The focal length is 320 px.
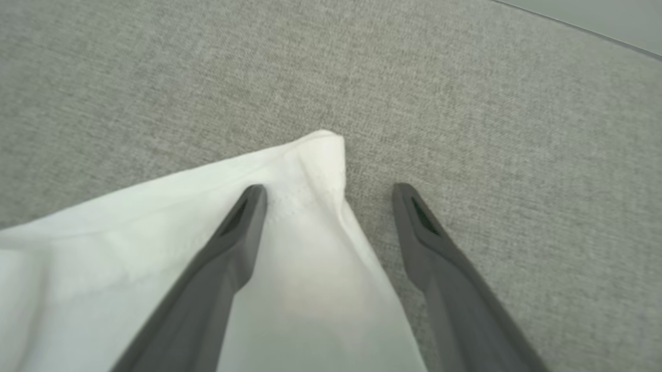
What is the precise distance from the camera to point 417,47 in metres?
0.13

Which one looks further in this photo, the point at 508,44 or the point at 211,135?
the point at 508,44

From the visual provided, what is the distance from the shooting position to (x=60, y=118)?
0.346ft

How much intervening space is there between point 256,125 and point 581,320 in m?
0.13

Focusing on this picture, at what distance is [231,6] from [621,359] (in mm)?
196

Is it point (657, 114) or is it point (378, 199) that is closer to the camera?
point (378, 199)

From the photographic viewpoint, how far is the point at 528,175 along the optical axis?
12.2 centimetres

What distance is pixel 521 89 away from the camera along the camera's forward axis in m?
0.13

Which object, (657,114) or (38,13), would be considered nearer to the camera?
(38,13)

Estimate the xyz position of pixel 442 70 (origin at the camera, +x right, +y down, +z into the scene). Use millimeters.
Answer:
(45, -47, 128)

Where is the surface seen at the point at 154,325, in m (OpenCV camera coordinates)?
(-0.034, 0.027, 0.060)

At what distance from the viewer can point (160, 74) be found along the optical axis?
0.12 meters

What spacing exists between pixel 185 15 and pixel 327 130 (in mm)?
77

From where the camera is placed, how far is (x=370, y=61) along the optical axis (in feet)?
0.41

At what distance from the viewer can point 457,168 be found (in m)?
0.12

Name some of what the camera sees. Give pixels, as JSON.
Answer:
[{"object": "white sleeve", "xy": [98, 245]}]

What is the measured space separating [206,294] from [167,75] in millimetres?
88

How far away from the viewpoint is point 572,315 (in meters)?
0.11
